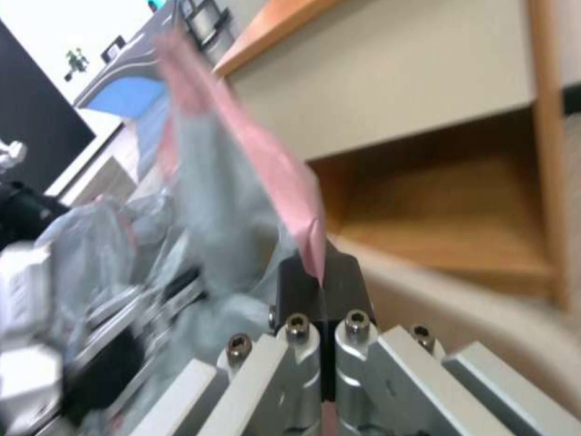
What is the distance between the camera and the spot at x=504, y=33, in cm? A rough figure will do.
29 cm
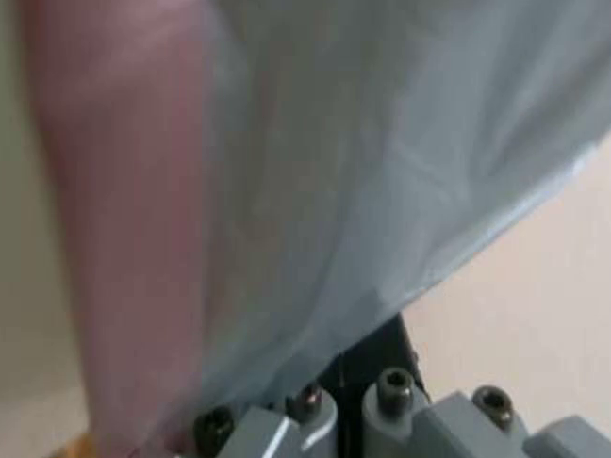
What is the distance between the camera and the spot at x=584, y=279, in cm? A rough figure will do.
64 cm
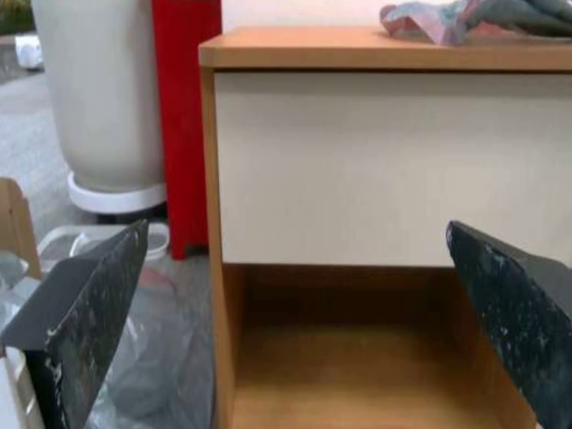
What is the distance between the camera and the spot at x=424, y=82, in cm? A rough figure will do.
31 cm
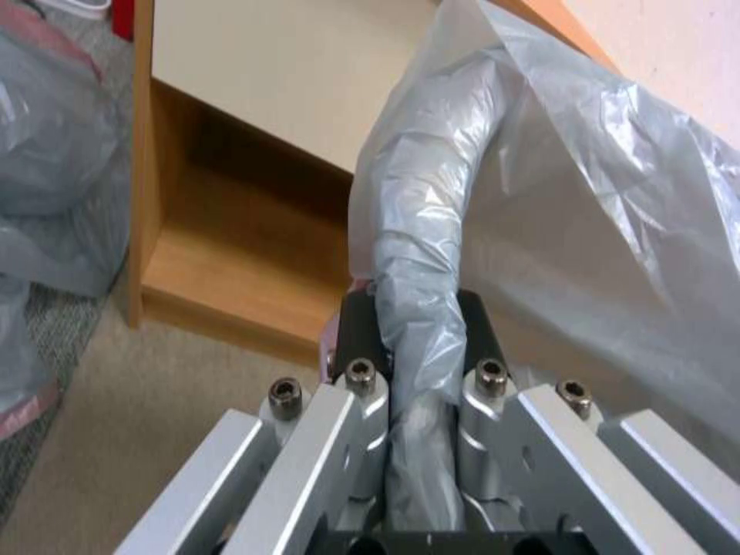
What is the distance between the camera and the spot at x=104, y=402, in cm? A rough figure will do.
42 cm
